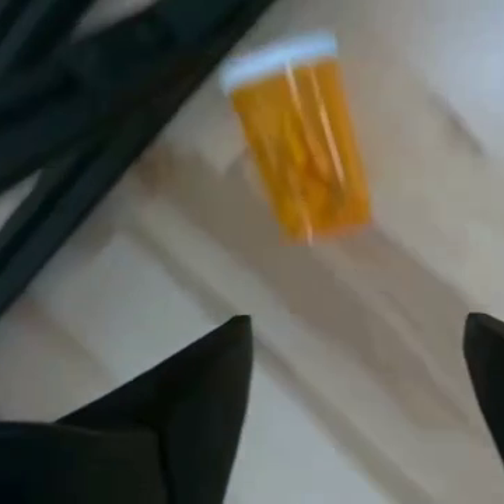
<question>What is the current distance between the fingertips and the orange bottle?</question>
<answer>92 millimetres</answer>
